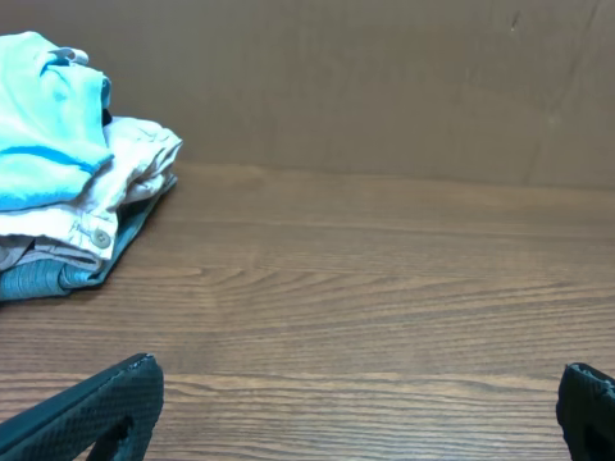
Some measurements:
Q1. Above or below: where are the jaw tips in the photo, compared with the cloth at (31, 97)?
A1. below

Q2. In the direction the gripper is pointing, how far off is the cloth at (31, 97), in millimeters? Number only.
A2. 262

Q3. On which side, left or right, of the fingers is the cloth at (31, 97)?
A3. left

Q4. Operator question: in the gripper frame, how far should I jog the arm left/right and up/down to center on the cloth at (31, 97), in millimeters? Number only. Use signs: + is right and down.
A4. -259, -24

